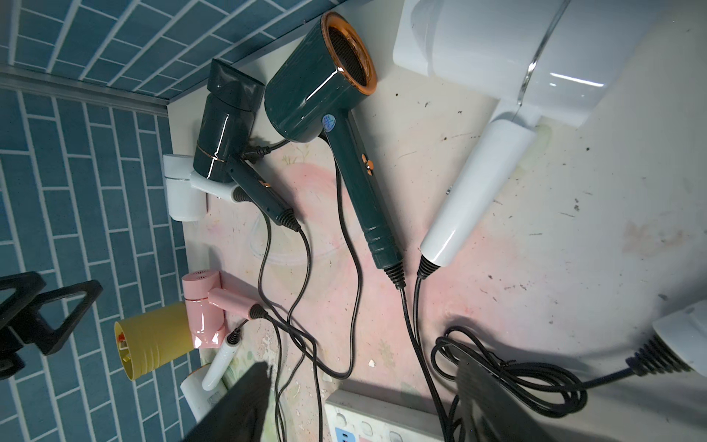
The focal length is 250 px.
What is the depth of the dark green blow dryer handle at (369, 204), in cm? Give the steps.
Real size ≈ 16.2 cm
Opposite edges: (334, 111), (393, 266)
Size in pixels = sqrt((393 - 334)^2 + (266 - 111)^2) = 166 px
Depth = focal length * real size / size in pixels = 250 * 16.2 / 166 = 24.4 cm
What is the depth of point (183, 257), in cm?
67.5
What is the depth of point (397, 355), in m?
0.30
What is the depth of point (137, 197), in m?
0.58
